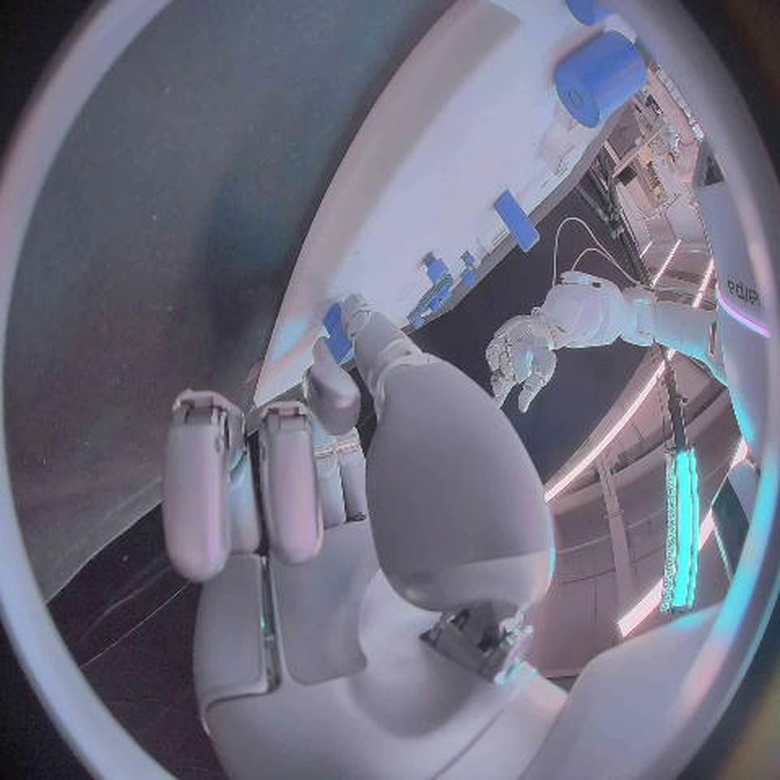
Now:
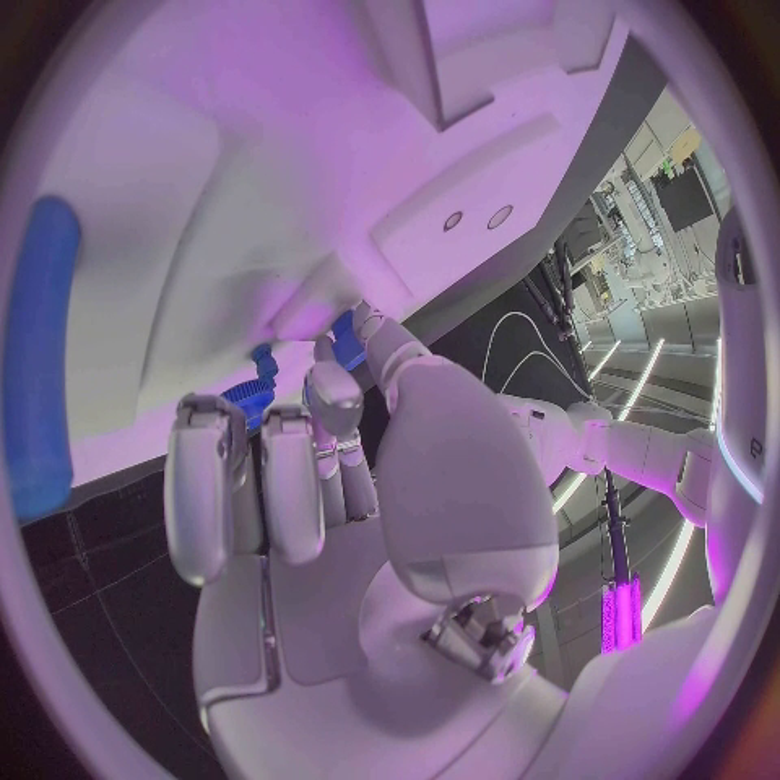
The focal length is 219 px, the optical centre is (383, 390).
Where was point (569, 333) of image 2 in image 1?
[619, 231]
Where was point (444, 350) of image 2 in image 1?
[516, 259]
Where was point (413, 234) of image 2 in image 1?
[531, 193]
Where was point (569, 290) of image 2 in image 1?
[614, 193]
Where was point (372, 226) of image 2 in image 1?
[519, 193]
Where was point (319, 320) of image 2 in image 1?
[491, 235]
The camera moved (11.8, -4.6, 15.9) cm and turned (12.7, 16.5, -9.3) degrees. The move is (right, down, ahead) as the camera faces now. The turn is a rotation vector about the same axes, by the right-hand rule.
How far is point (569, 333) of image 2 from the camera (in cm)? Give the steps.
Same point in image 1: (619, 231)
Lens distortion: too large to triangulate
Estimated depth ≈ 51.2 cm
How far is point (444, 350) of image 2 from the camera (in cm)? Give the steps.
Same point in image 1: (516, 259)
Lens distortion: too large to triangulate
Estimated depth ≈ 66.2 cm
